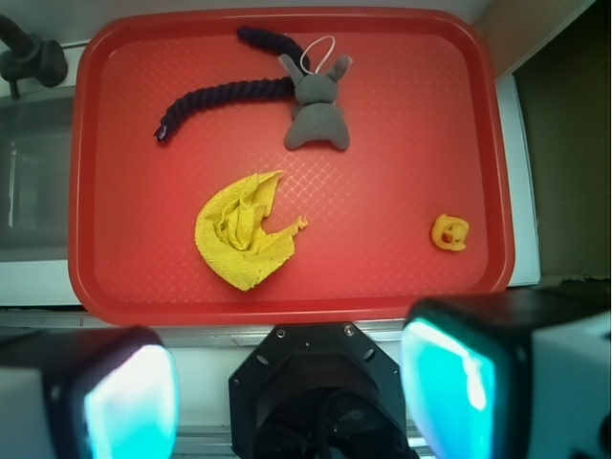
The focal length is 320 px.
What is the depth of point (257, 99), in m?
0.308
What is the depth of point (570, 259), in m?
0.272
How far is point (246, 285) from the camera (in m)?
0.272
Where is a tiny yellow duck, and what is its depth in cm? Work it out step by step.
Location: (449, 232)
Edge pixels: (431, 228), (466, 237)
Size in pixels = √((466 − 431)² + (237 − 228)²) = 36 px
True size ≈ 3.3 cm
Distance = focal length × true size ÷ size in pixels = 320 × 3.3 ÷ 36 = 29.3 cm
